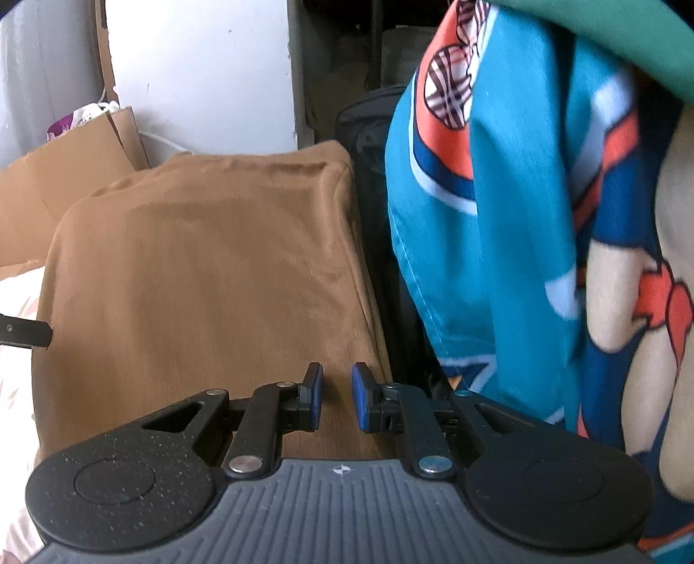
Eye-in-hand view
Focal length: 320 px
the teal printed cloth at [512, 243] depth	11 cm
the brown garment at [208, 278] depth	18 cm
the white wall at [200, 74] depth	28 cm
the surface at [358, 354] depth	16 cm
the surface at [447, 53] depth	12 cm
